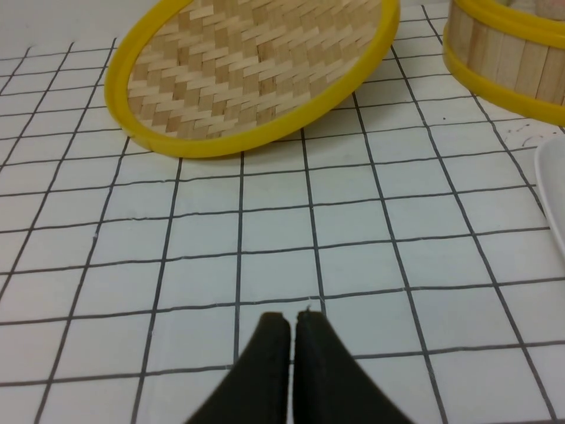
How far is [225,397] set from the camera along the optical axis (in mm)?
80

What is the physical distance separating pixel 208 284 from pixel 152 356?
53 millimetres

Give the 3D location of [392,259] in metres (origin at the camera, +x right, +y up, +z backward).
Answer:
(0.065, -0.028, -0.314)

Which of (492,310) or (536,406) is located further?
(492,310)

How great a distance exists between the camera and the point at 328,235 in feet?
1.093

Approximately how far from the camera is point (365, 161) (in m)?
0.387

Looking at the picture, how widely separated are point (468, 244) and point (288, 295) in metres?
0.112

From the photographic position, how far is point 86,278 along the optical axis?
32.2cm

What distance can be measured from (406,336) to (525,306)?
0.067 meters

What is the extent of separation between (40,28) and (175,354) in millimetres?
463

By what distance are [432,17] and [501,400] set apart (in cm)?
43.1

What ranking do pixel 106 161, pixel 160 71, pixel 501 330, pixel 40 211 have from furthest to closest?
1. pixel 160 71
2. pixel 106 161
3. pixel 40 211
4. pixel 501 330

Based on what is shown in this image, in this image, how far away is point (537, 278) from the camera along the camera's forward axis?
0.295 m

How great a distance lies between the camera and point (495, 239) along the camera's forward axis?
12.58 inches

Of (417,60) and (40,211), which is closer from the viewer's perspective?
(40,211)

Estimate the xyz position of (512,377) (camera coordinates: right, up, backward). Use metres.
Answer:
(0.109, -0.079, -0.253)

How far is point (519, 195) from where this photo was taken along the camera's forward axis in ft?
1.136

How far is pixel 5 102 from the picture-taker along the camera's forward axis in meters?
0.498

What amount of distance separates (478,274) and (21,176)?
1.096 feet

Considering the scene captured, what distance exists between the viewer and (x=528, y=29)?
377mm

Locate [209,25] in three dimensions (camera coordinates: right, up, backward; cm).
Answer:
(-7.0, 17.9, -51.2)

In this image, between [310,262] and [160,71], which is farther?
[160,71]

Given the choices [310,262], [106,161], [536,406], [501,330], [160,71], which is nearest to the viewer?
[536,406]
